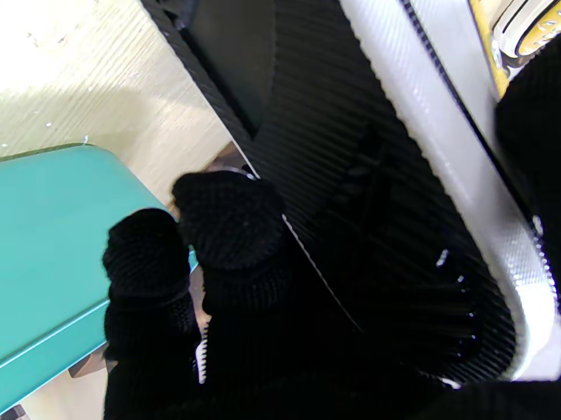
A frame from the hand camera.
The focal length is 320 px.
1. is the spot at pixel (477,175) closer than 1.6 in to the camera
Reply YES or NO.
NO
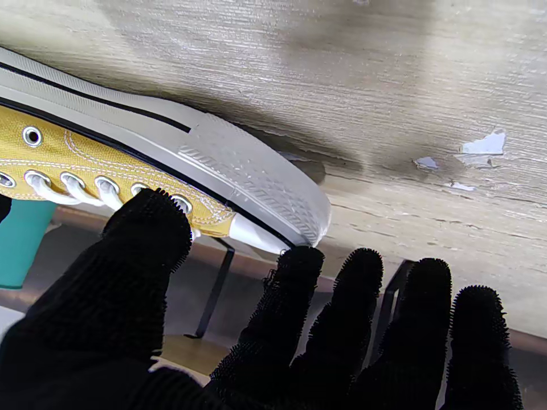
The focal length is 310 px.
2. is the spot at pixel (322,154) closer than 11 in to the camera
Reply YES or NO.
YES
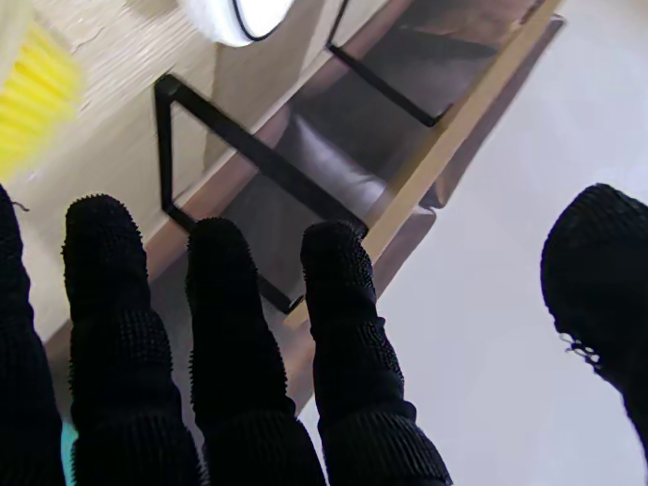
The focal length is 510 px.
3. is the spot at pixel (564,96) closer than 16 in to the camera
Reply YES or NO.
NO
